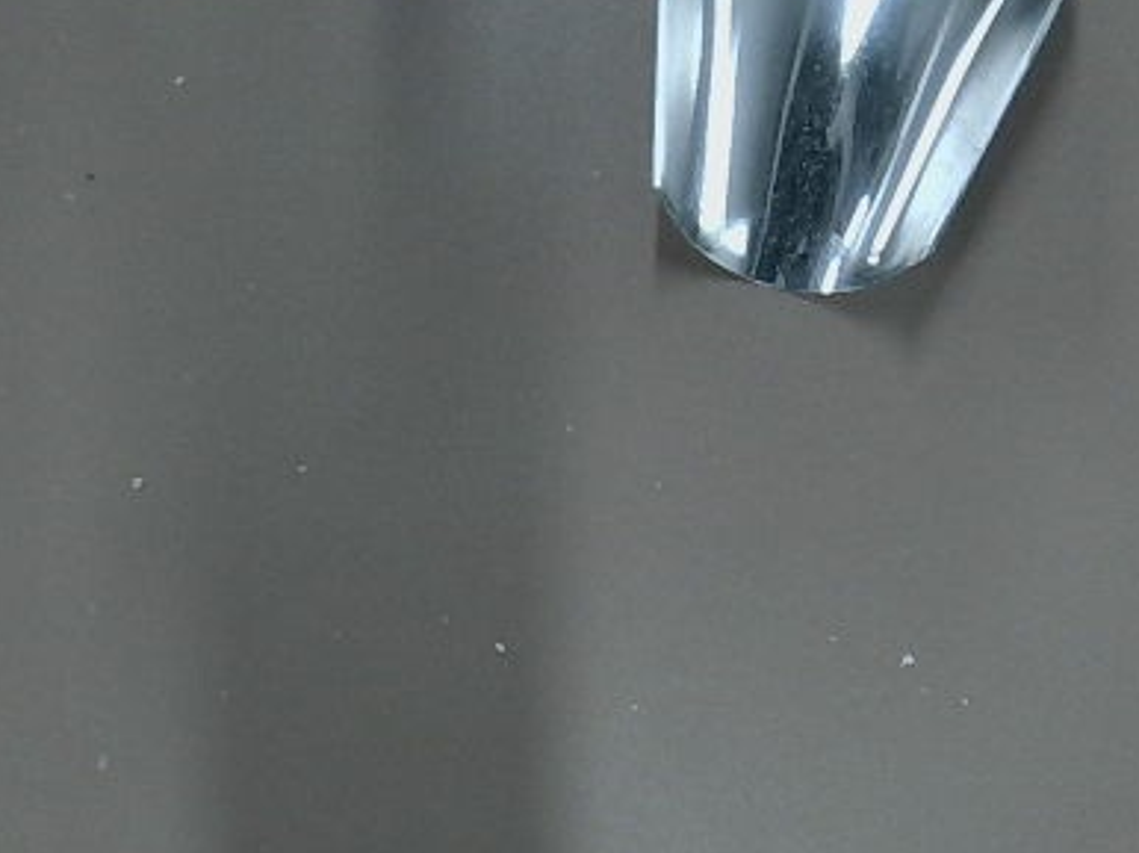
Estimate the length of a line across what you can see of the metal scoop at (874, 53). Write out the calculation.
Actual size ≈ 8.6 cm
Edge pixels: (657, 47), (1034, 59)
Size in pixels = √((1034 - 657)² + (59 - 47)²) = 377 px
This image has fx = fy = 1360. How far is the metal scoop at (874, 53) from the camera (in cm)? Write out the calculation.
Distance = focal length · actual size / size in pixels = 1360 · 8.6 / 377 = 31.0 cm
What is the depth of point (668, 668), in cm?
34.4
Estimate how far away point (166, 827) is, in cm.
35.3
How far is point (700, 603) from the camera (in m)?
0.343
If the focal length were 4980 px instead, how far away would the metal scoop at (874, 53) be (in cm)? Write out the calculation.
Distance = focal length · actual size / size in pixels = 4980 · 8.6 / 377 = 113.6 cm
